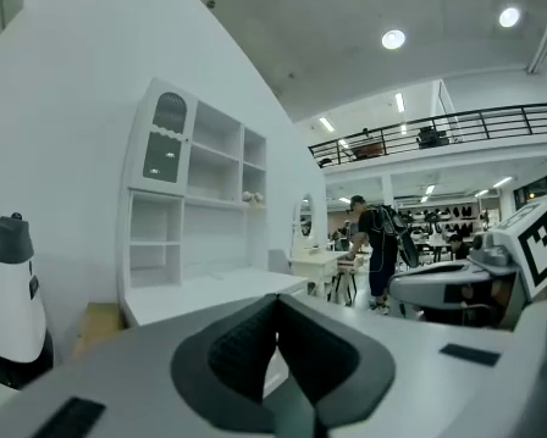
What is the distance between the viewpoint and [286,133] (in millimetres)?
2140

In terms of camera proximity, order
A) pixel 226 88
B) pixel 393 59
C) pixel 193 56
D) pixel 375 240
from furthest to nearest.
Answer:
pixel 393 59 → pixel 375 240 → pixel 226 88 → pixel 193 56

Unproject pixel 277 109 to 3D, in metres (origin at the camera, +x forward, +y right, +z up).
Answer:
(2.030, 0.056, 1.343)

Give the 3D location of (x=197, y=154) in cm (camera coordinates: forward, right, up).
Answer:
(106.7, -48.2, 40.4)

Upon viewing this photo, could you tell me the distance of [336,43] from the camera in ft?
10.86

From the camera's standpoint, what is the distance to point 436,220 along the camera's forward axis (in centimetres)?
315.2

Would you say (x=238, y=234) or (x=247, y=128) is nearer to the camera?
(x=247, y=128)

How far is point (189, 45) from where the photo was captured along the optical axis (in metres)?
1.06

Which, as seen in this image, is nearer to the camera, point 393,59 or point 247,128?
point 247,128

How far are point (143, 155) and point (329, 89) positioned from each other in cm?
543.9

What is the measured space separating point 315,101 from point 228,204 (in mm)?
5061

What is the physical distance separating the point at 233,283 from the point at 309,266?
97.5 cm

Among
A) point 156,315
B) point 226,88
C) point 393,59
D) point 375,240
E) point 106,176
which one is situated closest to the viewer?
point 156,315

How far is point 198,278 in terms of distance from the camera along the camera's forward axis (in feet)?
3.63

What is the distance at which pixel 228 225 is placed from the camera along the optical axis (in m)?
1.42

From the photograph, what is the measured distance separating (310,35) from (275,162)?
4129 millimetres

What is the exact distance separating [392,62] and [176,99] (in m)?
5.45

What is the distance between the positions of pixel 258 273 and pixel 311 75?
5633 mm

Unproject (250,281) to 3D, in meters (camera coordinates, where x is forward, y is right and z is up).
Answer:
(1.120, -0.139, -0.388)

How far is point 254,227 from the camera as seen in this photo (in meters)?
1.53

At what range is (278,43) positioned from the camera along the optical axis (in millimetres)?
3463

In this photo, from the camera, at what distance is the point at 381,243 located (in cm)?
179.0

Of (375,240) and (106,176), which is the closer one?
(106,176)
